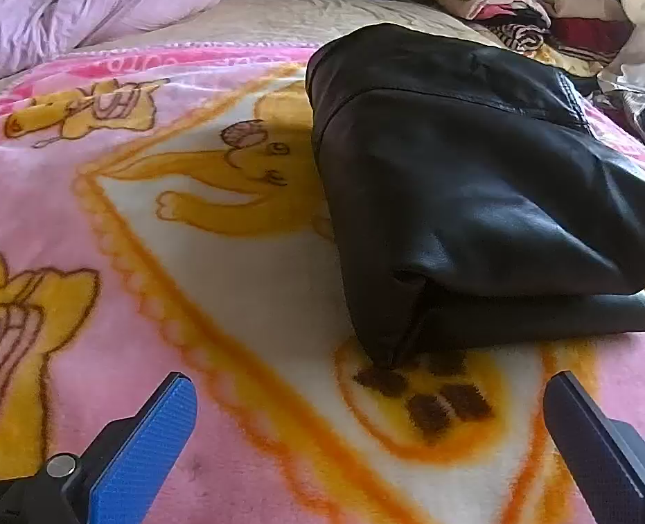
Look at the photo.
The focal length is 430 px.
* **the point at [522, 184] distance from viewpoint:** 0.196 metres
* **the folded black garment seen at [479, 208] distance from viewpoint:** 0.181 metres
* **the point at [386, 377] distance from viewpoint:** 0.202 metres
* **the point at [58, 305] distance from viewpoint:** 0.217 metres
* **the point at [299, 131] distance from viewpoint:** 0.410 metres
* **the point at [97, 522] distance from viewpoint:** 0.060 metres
